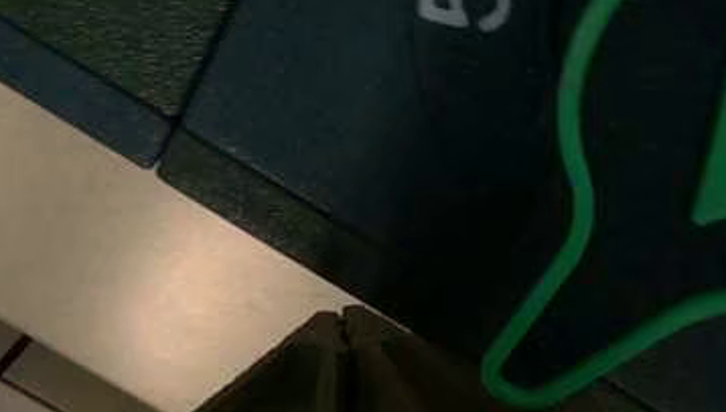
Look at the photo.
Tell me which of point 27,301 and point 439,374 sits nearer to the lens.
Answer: point 439,374
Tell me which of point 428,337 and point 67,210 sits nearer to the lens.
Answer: point 428,337
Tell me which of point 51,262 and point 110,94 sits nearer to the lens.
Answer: point 110,94
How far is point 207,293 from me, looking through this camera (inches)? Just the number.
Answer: 9.8
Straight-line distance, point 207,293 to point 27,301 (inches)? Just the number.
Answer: 2.6
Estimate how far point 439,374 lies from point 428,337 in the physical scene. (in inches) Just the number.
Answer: 0.5
